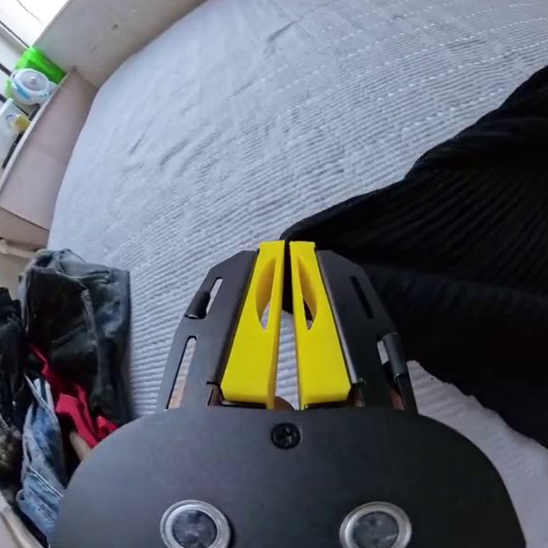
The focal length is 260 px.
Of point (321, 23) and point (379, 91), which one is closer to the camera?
point (379, 91)

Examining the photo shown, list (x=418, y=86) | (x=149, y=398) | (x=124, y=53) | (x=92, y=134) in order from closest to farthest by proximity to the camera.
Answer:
(x=418, y=86) → (x=149, y=398) → (x=92, y=134) → (x=124, y=53)

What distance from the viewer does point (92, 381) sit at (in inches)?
12.83

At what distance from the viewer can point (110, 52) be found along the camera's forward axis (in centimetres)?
103.3

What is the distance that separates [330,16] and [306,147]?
16.16 inches

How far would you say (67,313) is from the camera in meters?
0.353

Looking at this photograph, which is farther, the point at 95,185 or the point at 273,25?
the point at 95,185

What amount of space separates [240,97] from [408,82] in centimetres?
30.8

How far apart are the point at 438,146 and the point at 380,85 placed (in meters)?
0.146

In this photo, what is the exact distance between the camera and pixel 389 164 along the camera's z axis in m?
0.256

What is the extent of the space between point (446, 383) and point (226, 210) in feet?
1.080

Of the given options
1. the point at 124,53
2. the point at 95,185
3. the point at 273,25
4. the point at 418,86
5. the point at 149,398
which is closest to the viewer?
the point at 418,86

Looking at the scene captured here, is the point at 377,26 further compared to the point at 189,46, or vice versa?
the point at 189,46

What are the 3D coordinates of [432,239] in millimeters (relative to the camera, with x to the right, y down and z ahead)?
(147, -29, 210)

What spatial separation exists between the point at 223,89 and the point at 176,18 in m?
1.237

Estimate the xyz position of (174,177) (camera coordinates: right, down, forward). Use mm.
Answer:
(-186, -171, 433)

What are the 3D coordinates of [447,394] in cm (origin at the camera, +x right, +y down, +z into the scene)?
(14.7, 11.1, 18.3)

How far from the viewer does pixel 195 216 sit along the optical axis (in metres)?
0.376

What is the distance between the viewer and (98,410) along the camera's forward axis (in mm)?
303

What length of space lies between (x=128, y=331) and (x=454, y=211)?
48.0 centimetres

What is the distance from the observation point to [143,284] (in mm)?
399

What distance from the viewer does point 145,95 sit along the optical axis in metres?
0.673

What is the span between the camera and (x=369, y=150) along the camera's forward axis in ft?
0.889
